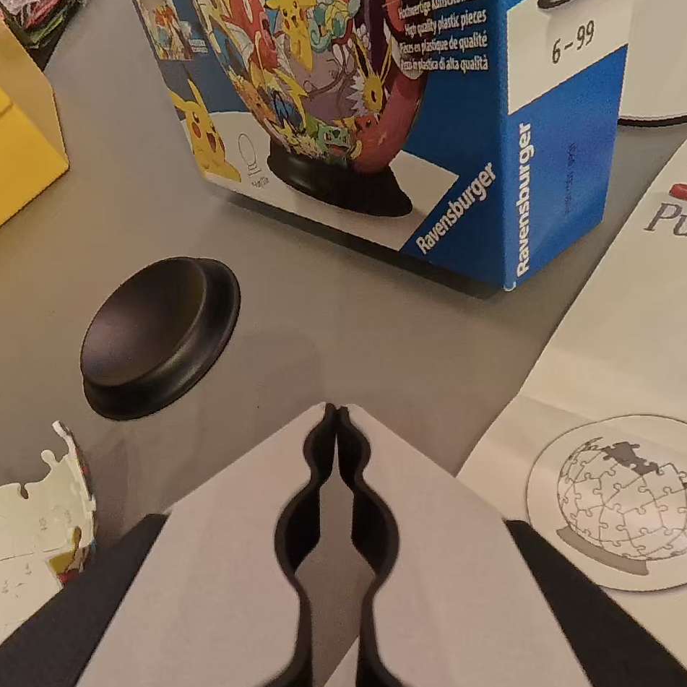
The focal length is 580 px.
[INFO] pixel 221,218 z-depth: 319 mm.
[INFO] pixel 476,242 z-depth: 186 mm.
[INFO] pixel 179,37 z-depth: 261 mm.
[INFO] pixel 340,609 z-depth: 158 mm.
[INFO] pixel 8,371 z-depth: 329 mm.
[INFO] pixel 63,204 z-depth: 423 mm.
